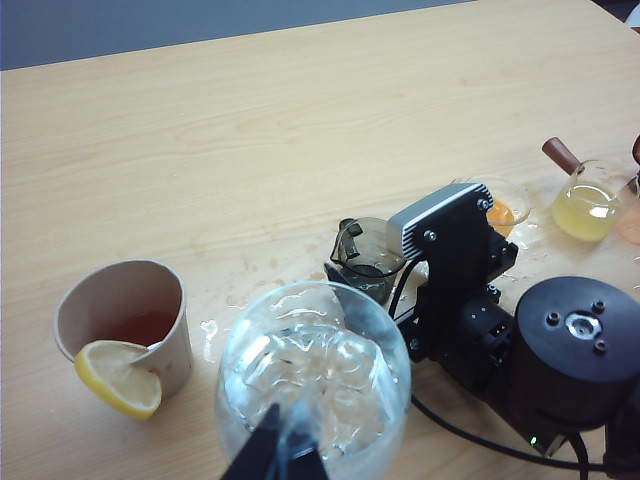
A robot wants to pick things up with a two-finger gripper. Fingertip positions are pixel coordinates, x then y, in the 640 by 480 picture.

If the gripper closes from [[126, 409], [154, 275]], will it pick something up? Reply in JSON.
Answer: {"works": false, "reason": "too_narrow"}

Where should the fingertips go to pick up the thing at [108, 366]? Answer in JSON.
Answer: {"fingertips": [[52, 322], [191, 348]]}

